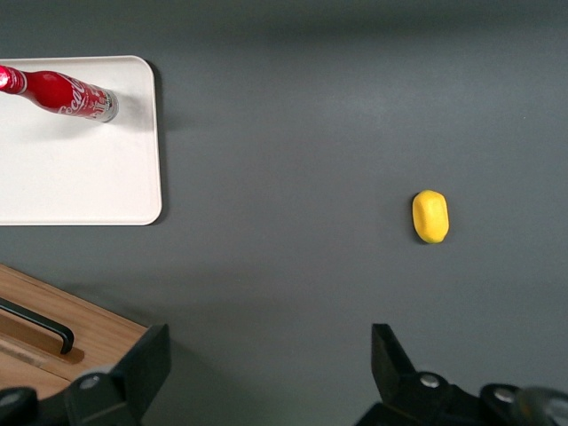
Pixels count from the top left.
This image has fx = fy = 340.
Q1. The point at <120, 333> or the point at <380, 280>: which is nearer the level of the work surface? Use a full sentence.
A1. The one that's lower is the point at <380, 280>.

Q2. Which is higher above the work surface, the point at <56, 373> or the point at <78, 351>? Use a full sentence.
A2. The one that's higher is the point at <56, 373>.

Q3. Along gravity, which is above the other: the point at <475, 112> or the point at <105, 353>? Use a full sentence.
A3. The one that's higher is the point at <105, 353>.

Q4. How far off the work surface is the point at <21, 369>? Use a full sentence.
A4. Relative to the work surface, the height of the point at <21, 369> is 17.4 centimeters.

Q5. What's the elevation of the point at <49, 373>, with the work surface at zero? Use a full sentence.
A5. Measured up from the work surface, the point at <49, 373> is at 16.6 centimeters.

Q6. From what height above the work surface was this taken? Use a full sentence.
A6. The camera is 55.0 centimeters above the work surface.

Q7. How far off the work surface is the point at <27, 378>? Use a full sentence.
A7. Relative to the work surface, the height of the point at <27, 378> is 18.2 centimeters.

